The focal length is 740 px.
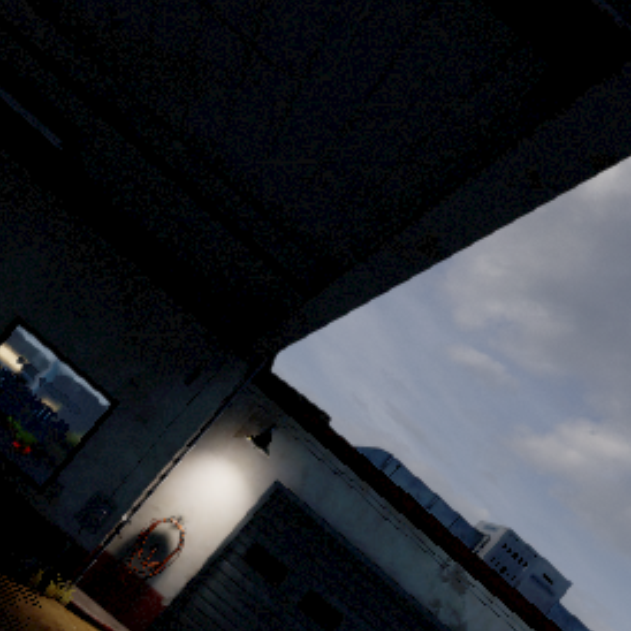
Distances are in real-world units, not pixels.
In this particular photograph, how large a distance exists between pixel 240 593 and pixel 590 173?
8.89 meters

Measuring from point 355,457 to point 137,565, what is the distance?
3.51 m

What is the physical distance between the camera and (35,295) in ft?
30.2

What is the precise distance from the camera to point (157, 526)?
32.7 feet

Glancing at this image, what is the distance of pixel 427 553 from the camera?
10.8 metres

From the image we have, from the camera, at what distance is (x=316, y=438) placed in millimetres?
10653

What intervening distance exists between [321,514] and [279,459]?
1.01m

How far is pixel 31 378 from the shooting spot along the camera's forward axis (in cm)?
908

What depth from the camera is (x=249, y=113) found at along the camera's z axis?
16.0 ft

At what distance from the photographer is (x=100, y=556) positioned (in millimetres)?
9699

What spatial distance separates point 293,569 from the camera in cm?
1050

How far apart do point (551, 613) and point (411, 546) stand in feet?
11.0

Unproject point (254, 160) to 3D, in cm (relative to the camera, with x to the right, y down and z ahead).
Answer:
(-45, -99, 535)

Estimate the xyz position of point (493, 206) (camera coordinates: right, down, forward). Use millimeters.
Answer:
(672, -383, 3325)

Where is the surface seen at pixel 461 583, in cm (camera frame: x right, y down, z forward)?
(213, 399, 1089)

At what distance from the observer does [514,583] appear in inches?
475
